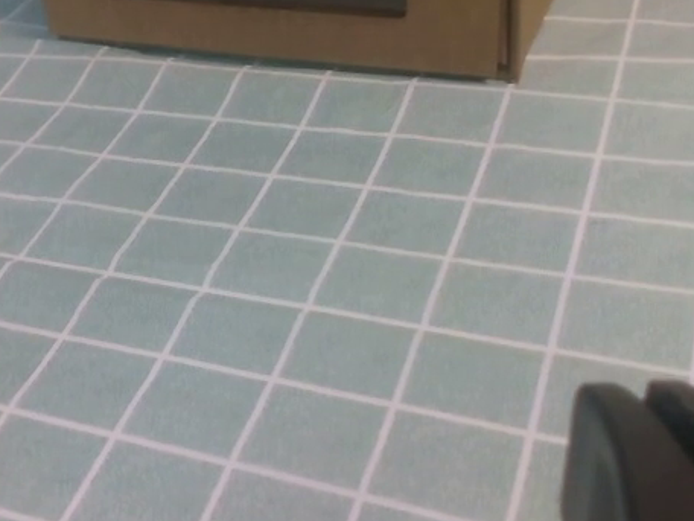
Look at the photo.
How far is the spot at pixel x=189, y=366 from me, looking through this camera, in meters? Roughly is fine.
0.34 meters
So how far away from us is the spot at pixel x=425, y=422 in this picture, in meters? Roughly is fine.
0.31 meters
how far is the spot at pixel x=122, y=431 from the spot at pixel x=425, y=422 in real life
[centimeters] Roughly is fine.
11 centimeters
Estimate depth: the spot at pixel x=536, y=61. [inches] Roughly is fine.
18 inches
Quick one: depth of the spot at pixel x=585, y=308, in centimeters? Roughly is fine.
34 centimeters
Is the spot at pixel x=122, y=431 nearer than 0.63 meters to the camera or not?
Yep
